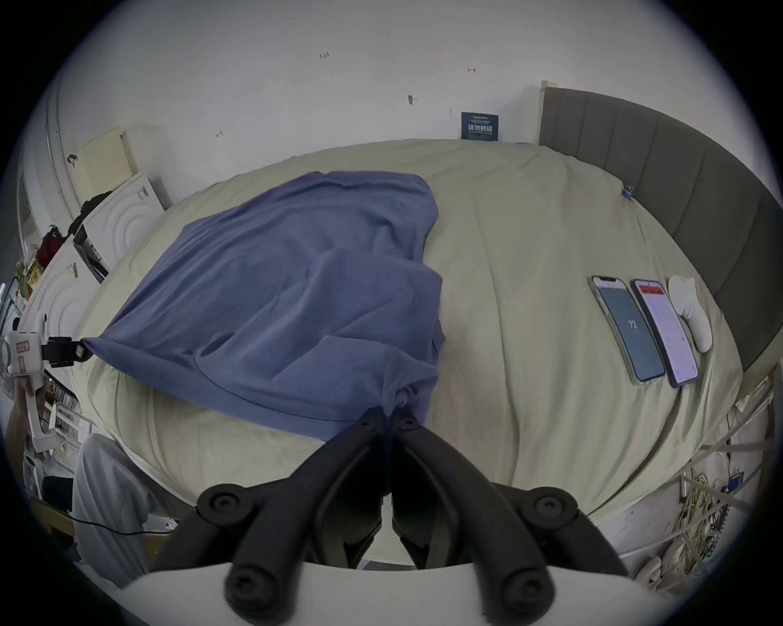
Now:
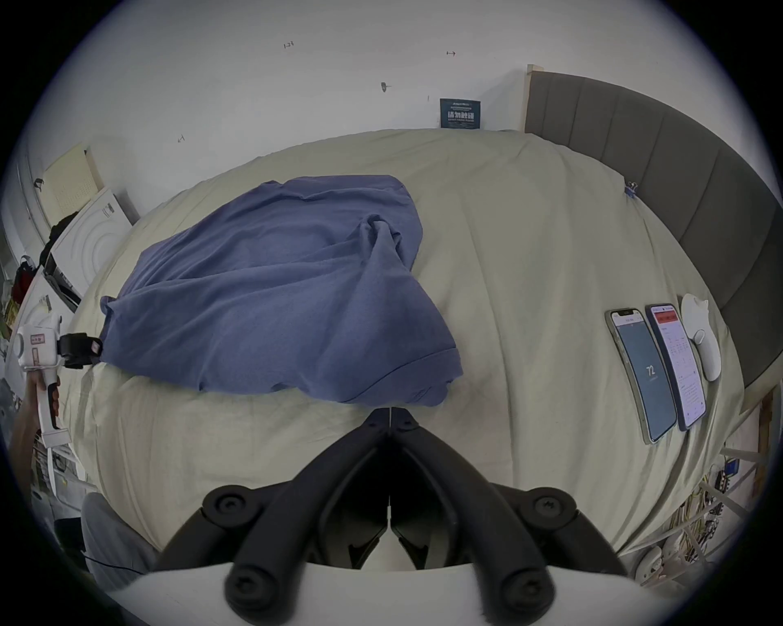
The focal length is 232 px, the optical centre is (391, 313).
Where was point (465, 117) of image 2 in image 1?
[484, 130]
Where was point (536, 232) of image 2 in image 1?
[530, 218]
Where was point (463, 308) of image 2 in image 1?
[466, 261]
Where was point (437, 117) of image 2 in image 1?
[458, 129]
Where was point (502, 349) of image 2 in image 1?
[495, 287]
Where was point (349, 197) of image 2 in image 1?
[381, 187]
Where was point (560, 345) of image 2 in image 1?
[543, 291]
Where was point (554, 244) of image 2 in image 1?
[545, 227]
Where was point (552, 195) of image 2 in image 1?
[551, 194]
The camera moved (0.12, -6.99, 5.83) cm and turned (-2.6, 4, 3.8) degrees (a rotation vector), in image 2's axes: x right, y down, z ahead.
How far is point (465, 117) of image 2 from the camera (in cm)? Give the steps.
In image 1: (484, 130)
Lens distortion: too large to triangulate
Depth by eye ≈ 71.5 cm
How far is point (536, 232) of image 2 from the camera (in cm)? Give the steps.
In image 1: (530, 218)
Lens distortion: too large to triangulate
Depth by eye ≈ 24.2 cm
